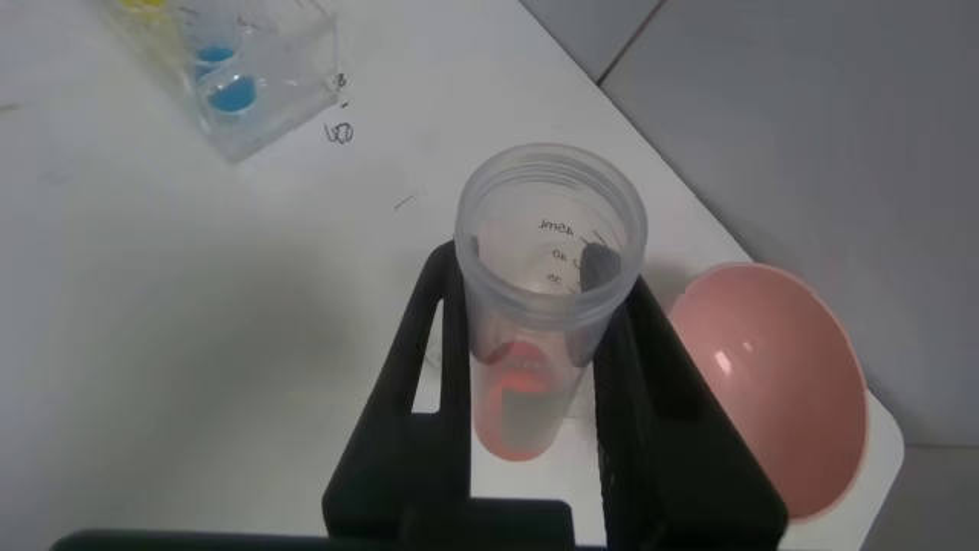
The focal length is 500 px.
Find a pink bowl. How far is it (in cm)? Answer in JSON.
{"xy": [780, 383], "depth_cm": 33.9}
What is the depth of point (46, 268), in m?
0.262
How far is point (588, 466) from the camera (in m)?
0.318
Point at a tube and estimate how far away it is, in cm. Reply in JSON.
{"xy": [539, 320], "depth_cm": 9.3}
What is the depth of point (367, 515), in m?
0.065
